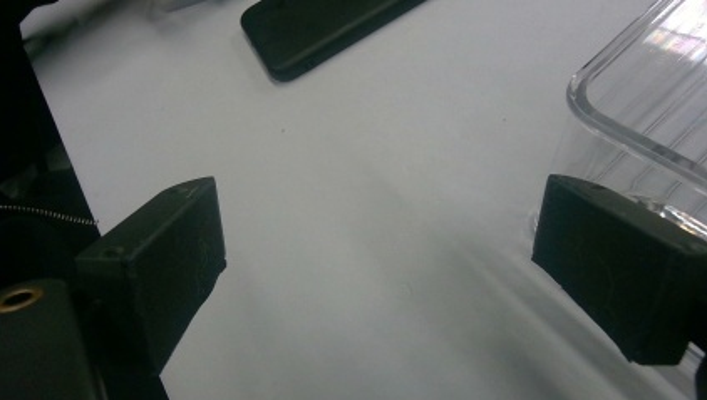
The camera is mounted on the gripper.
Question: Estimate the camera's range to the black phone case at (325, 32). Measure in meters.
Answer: 0.211 m

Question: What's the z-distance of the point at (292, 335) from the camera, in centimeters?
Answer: 14.6 cm

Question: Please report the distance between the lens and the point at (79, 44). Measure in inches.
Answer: 12.3 in

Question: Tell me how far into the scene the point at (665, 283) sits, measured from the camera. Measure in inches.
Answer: 2.5 in

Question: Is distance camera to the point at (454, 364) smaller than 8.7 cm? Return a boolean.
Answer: false

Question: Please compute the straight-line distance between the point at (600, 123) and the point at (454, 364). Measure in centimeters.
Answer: 8.9 cm

